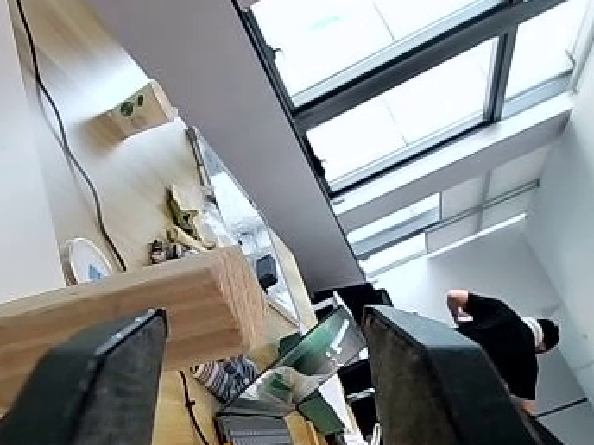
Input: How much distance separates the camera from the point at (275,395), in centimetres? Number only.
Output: 89.0
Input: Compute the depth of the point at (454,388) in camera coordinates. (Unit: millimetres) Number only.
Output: 67
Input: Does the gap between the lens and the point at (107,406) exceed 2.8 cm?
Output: Yes.
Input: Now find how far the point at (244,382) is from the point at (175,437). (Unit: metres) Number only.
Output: 0.299
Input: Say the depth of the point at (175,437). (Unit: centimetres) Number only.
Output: 60.6
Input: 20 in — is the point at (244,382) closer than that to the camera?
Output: No.
